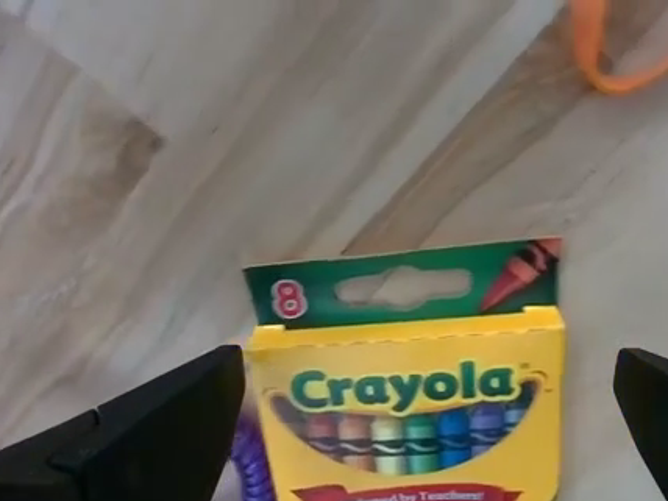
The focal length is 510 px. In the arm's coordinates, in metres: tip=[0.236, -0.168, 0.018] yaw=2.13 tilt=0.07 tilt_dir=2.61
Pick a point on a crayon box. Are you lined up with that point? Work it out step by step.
Crayon box: at (409, 422)
Going straight down, the gripper lands at: (423, 361)
Offset right in the picture ~ -0.003 m
Offset up in the picture ~ -0.017 m
Picture right, in the arm's axes = (cos(yaw), sin(yaw)) = (cos(2.13), sin(2.13)) = (-0.531, 0.848)
Picture up, in the arm's axes = (-sin(yaw), cos(yaw)) = (-0.848, -0.531)
Move = offset right * picture right + offset up * picture up = -0.003 * (-0.531, 0.848) + (-0.017) * (-0.848, -0.531) = (0.016, 0.006) m
Goal = tip + move = (0.236, -0.168) + (0.016, 0.006) = (0.252, -0.162) m
Length of the move = sqrt(0.016**2 + 0.006**2) = 0.017 m
Lined up (within 0.02 m)? 0.017 < 0.02, so yes
